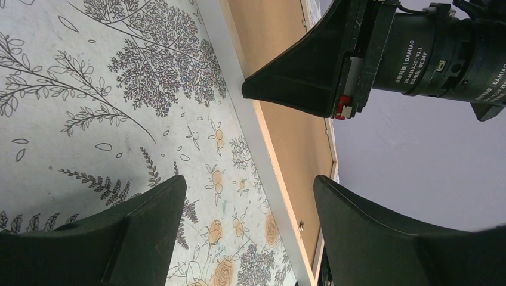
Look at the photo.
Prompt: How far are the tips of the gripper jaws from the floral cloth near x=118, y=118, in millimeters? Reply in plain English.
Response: About 80 millimeters from the floral cloth near x=118, y=118.

